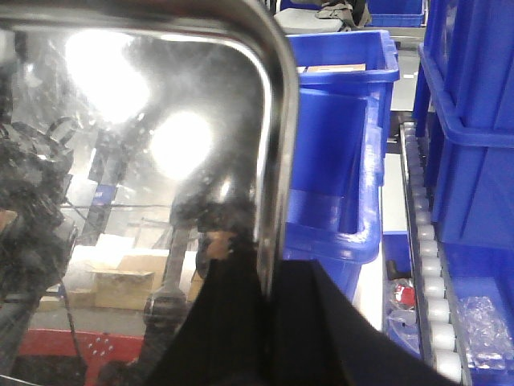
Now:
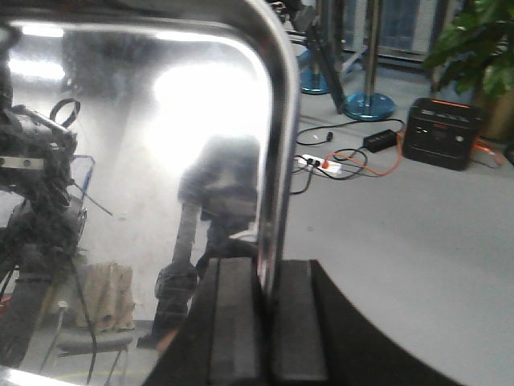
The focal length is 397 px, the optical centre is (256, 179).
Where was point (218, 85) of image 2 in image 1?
[97, 112]
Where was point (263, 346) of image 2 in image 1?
on the gripper
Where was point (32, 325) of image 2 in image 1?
out of view
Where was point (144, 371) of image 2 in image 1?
out of view
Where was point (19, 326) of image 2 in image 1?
out of view
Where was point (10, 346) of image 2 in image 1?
out of view
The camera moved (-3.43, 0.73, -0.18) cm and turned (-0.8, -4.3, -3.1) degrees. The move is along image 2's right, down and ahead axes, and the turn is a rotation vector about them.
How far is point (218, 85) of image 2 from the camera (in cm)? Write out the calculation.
In image 1: (97, 112)
Lens distortion: small
Without the rotation = (97, 112) rotated by (0.8, 4.3, 3.1) degrees = (134, 101)
Parallax in x = 134 - 218 = -84 px
Pixels from centre = 134 - 256 = -122 px
Depth = (focal length · move right - pixels from centre · move ahead) / parallax = (397 · (-3.43) - (-122) · (-0.18)) / (-84) = (-1361.71 - 21.96) / (-84) = -1383.67 / (-84) = 16.5 cm
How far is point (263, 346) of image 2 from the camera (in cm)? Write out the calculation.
In image 1: it moves with the camera, so can't triangulate
Depth ≈ 8.7 cm
